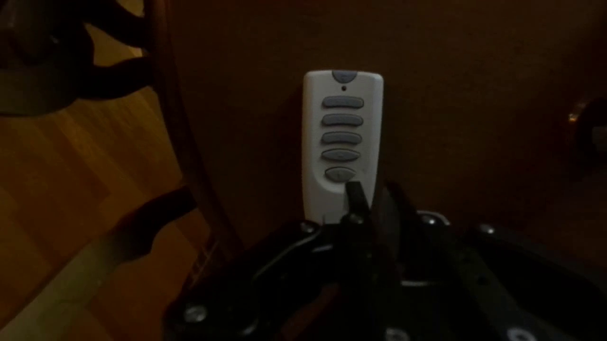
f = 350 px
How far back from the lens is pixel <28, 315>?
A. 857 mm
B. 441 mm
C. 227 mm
C.
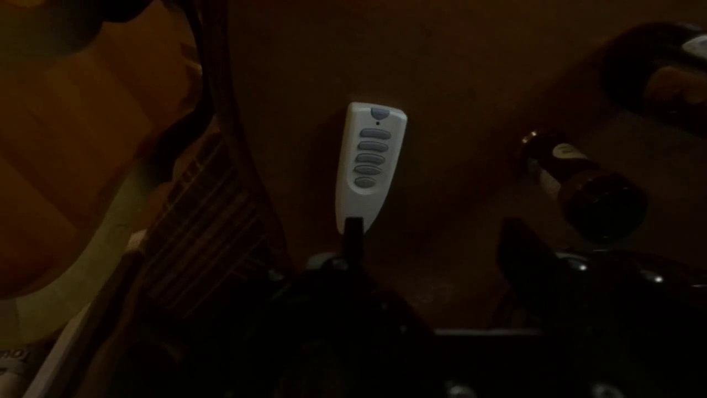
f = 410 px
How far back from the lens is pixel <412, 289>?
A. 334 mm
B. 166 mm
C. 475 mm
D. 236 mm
C.
